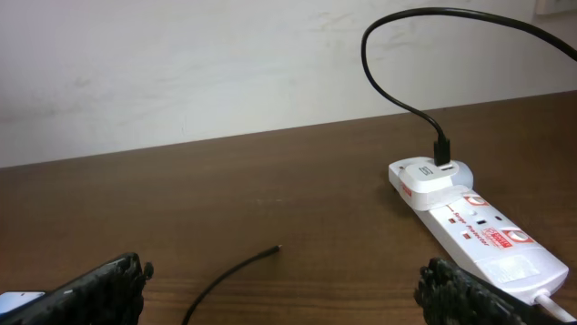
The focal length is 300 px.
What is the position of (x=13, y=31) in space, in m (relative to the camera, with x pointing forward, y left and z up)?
(0.589, 0.558, 0.266)

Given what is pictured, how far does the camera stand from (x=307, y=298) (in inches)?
10.88

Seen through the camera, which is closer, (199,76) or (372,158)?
(372,158)

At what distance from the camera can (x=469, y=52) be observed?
1.710 feet

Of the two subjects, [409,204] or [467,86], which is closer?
[409,204]

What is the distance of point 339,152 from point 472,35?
0.308 meters

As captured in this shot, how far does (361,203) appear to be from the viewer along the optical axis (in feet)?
1.245

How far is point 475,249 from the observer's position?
25.6 cm

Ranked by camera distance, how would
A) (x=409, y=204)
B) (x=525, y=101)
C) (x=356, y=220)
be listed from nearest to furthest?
(x=409, y=204)
(x=356, y=220)
(x=525, y=101)

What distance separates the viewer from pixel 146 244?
38.8 centimetres

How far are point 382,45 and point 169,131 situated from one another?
480 millimetres

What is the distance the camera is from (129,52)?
585 millimetres

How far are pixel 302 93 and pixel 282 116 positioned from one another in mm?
65

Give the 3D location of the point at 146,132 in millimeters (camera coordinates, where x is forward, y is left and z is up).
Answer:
(675, 326, 69)

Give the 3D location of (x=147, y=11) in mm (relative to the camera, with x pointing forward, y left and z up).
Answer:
(543, 262, 282)

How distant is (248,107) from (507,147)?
1.482ft

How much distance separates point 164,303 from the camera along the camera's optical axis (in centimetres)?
30.1

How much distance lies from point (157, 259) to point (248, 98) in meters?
0.362

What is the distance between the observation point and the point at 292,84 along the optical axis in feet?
1.916

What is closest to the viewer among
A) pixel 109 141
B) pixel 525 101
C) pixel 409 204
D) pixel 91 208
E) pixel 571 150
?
pixel 409 204

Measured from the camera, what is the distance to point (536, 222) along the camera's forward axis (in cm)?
30.0

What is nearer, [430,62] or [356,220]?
[356,220]

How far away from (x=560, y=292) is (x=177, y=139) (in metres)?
0.665
